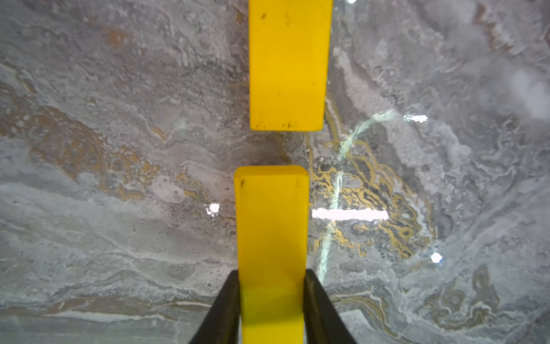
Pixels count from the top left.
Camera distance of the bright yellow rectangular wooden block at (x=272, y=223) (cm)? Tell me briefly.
Somewhere near 7.8 cm.
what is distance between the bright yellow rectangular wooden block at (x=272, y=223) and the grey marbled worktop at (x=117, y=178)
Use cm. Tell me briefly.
roughly 8.2 cm
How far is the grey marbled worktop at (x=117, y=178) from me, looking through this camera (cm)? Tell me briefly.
9.7 cm or so.
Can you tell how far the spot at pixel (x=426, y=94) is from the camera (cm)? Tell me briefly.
Approximately 9.2 cm.
